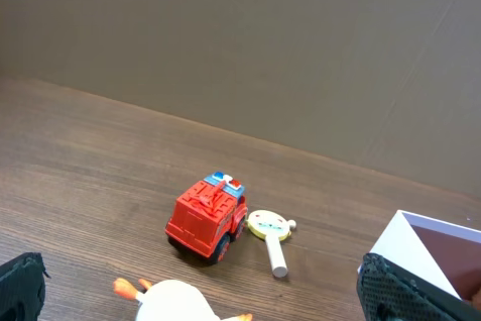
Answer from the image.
(1) Which edge of the rattle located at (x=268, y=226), left or right as the camera sees it, should a person grab to hold it at the end farthest from the gripper?
Solution: right
(2) Sweeping right in the camera image, does the gripper travel away from or toward the rattle?
Solution: toward
